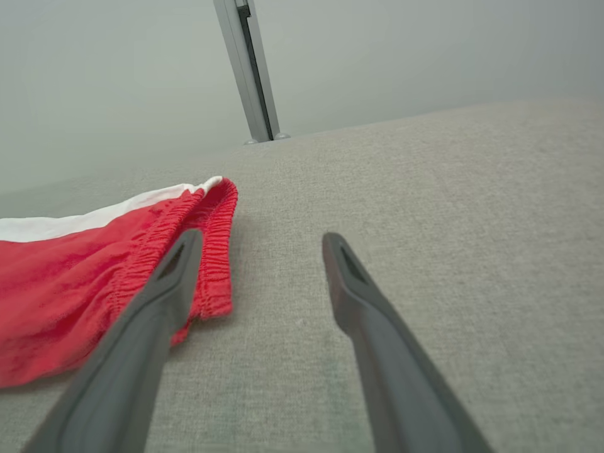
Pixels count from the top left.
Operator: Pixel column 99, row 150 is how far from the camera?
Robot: Depth: 26.9in.
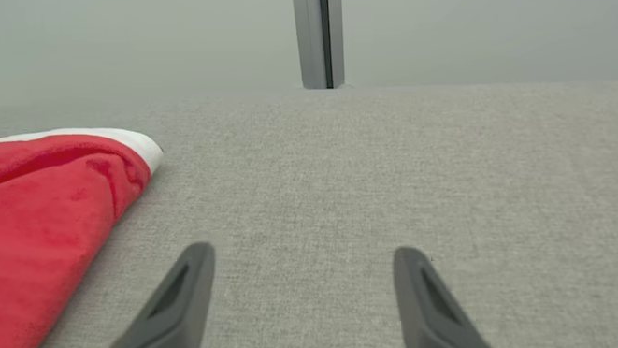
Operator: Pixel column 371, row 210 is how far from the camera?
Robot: Depth: 9.3in.
